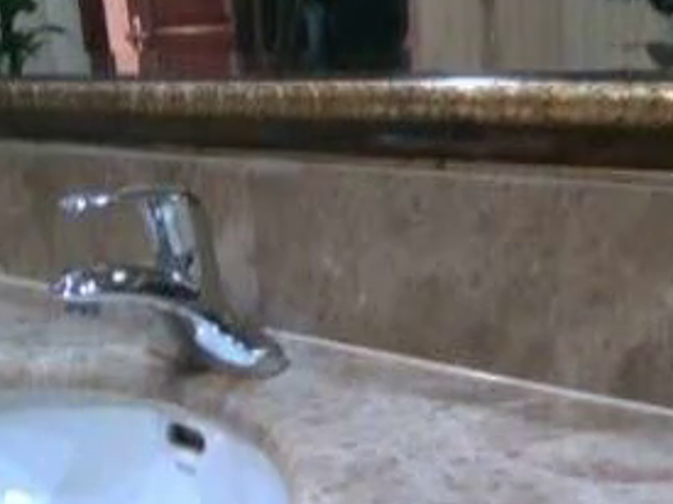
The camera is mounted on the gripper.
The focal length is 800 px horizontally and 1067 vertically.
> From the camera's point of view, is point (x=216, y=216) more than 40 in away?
No.
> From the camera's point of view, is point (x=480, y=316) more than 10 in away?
Yes.
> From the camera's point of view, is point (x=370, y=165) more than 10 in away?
Yes.
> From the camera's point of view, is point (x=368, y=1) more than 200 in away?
No.
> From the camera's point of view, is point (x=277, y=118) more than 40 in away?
No.
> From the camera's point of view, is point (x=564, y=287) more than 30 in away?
No.
